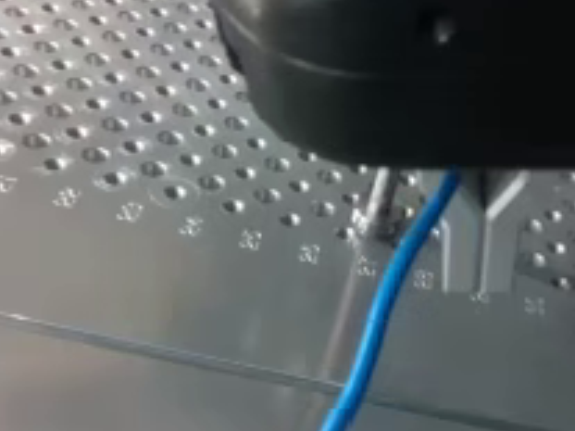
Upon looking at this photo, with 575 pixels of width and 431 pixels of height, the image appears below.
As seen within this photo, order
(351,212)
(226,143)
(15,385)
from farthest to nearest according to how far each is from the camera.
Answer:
(226,143)
(351,212)
(15,385)

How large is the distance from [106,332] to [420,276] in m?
0.103

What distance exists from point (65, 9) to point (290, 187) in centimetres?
13.9

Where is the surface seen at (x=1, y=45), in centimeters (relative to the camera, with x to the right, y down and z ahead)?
(-10.9, -6.6, 35.1)

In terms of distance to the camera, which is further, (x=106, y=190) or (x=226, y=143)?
(x=226, y=143)

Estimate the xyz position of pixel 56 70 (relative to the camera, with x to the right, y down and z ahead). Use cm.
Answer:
(-8.7, -5.5, 34.4)

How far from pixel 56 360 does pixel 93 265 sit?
3.8cm

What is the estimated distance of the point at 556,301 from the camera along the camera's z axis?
0.285m

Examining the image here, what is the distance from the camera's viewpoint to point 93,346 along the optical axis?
243mm

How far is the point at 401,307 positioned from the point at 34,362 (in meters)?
0.109

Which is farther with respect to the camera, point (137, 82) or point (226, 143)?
point (137, 82)

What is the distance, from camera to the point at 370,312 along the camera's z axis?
26.4 centimetres

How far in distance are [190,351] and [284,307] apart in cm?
3.4

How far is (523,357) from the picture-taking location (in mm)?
263

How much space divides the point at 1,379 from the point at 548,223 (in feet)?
0.656

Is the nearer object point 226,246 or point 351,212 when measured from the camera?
point 226,246

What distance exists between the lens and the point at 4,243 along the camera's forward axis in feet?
0.883

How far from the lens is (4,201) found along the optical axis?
0.928ft

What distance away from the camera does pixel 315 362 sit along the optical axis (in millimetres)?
249

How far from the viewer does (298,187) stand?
1.037ft

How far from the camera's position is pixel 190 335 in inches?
9.89

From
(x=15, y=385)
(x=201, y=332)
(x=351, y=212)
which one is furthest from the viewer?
(x=351, y=212)

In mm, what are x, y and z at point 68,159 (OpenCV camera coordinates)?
(-74, -19, 304)
